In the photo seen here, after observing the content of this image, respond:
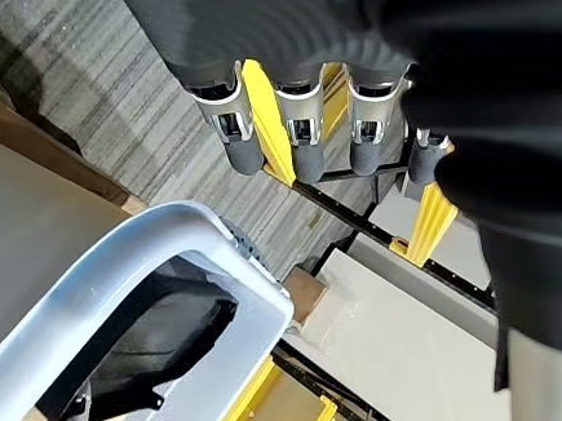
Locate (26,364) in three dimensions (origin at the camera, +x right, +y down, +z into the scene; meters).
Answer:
(-0.115, 0.071, 0.192)

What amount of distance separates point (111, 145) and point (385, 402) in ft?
4.454

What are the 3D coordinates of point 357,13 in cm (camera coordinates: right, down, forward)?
(1.2, -3.1, 6.8)

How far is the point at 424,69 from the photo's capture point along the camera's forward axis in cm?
6.3

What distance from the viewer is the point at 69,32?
2.095ft

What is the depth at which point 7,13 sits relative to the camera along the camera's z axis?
1.912ft

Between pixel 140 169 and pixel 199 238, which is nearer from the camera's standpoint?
pixel 199 238

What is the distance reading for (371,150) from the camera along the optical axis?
18.8 centimetres

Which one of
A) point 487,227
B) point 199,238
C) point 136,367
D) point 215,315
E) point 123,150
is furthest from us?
point 123,150

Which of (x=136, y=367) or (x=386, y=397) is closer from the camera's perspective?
(x=136, y=367)

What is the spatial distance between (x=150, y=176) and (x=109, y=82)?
197 millimetres

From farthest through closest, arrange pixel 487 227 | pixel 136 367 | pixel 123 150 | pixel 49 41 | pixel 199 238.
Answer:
pixel 123 150
pixel 49 41
pixel 136 367
pixel 199 238
pixel 487 227

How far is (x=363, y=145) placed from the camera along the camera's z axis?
185 mm

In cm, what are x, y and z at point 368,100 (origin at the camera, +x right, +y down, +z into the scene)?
(3.3, -4.1, 15.5)

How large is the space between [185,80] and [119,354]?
278 millimetres

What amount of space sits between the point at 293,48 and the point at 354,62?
0.050 feet

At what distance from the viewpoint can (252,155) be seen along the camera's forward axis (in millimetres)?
184

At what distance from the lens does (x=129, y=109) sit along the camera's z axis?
0.757 meters

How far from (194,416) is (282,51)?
477mm

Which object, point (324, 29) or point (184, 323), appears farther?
point (184, 323)

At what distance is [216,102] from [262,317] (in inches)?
15.00

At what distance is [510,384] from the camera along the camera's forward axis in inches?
2.70

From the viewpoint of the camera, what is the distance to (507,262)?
0.196 ft
